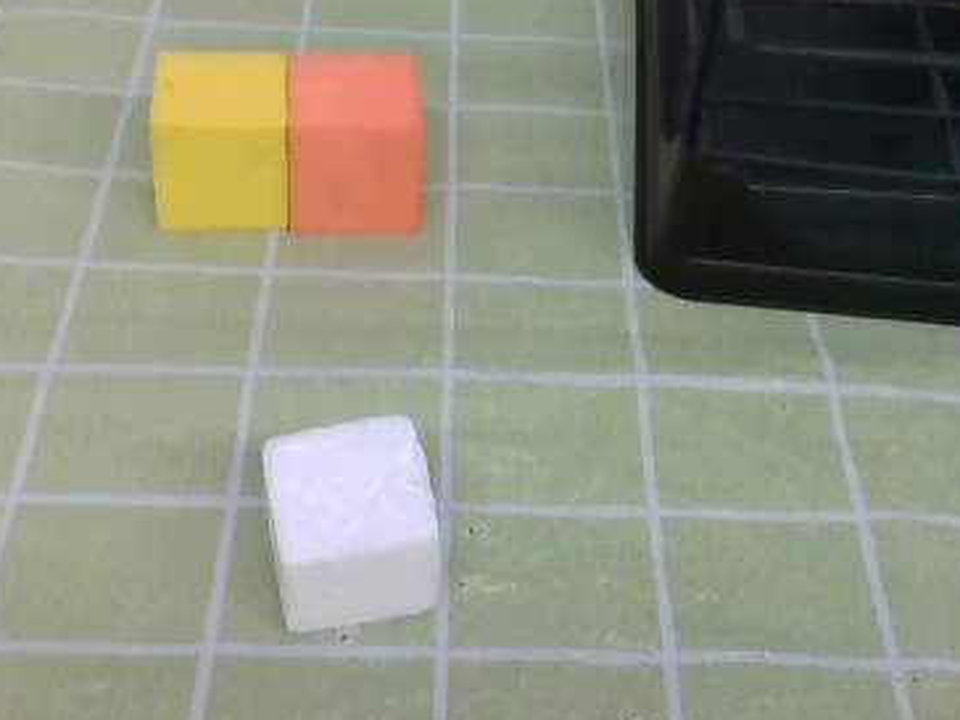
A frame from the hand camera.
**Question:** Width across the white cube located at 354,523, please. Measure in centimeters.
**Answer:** 3.5 cm.

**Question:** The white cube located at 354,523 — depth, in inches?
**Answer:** 13.6 in.

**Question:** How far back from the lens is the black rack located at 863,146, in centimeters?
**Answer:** 48.0 cm.

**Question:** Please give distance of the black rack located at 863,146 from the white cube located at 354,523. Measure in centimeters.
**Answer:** 21.5 cm.

